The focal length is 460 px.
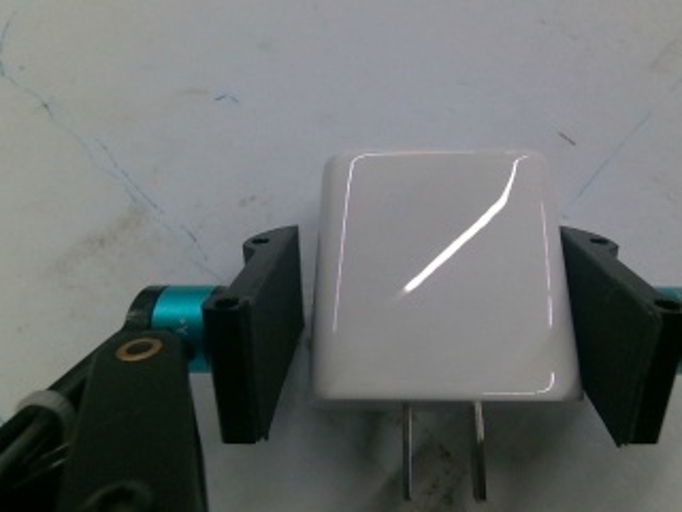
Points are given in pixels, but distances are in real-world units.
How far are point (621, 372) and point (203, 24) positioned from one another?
0.149 m

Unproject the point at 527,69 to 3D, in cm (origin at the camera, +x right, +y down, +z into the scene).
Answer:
(5.5, -5.5, 13.1)

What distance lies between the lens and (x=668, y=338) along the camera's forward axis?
2.35 inches

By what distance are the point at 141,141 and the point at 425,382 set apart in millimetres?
106

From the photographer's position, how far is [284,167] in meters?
0.126

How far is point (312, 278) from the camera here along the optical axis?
100mm

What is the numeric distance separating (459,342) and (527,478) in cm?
4.2

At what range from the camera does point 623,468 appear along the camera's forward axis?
90 mm

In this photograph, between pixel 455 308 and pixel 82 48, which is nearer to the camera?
pixel 455 308

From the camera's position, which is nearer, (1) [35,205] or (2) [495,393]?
(2) [495,393]

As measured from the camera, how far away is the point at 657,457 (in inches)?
3.54

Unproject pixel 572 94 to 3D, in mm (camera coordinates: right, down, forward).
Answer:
(66, -46, 126)

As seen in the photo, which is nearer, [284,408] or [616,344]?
[616,344]

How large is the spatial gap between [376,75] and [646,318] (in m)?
0.102

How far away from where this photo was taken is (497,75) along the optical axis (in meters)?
0.131

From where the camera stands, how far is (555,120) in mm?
123

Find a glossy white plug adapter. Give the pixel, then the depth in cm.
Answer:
(440,248), 7.8 cm

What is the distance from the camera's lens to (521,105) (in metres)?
0.126
